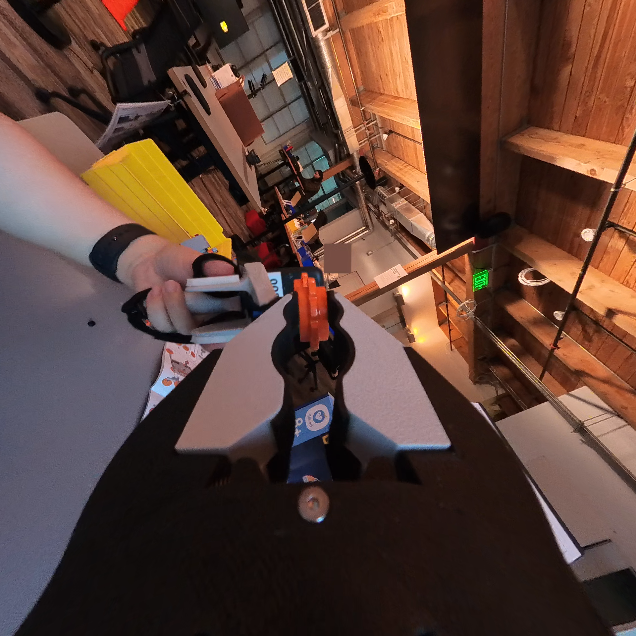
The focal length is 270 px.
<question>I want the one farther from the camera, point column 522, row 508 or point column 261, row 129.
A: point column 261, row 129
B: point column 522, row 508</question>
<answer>A</answer>
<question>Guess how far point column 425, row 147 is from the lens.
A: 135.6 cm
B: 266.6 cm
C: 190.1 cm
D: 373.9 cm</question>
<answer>B</answer>
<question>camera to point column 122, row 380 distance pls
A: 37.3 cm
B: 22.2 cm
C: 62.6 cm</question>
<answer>A</answer>
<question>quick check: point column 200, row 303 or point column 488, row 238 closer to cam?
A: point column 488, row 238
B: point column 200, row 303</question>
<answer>B</answer>
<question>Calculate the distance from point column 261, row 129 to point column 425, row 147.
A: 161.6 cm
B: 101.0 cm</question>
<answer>A</answer>
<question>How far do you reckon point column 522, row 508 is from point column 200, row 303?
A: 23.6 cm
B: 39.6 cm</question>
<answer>A</answer>
